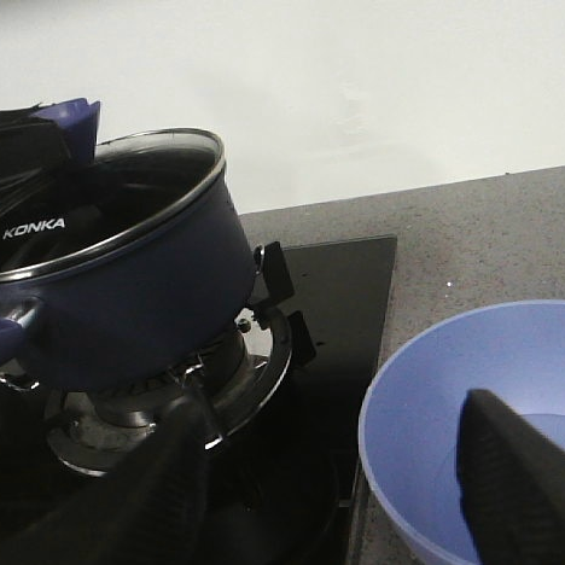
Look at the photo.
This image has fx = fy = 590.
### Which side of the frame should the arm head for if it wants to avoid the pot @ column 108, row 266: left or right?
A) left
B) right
B)

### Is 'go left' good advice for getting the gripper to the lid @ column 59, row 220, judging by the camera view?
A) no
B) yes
B)

